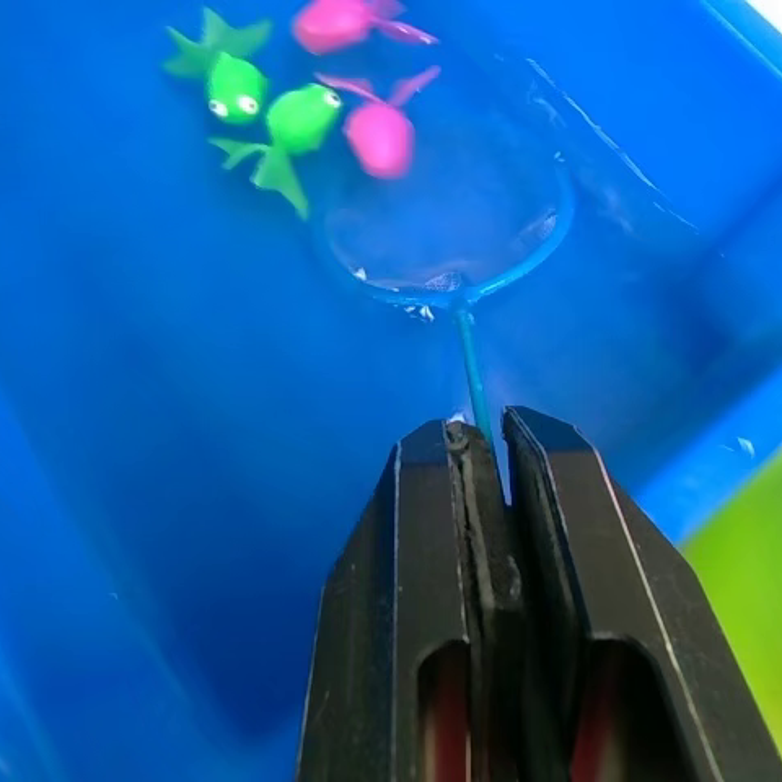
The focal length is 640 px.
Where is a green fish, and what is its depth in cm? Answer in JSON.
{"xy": [302, 114], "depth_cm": 17.2}
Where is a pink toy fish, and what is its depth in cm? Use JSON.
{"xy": [331, 25], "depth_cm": 18.6}
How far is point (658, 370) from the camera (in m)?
0.166
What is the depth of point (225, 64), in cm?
17.8
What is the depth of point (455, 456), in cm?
8.1
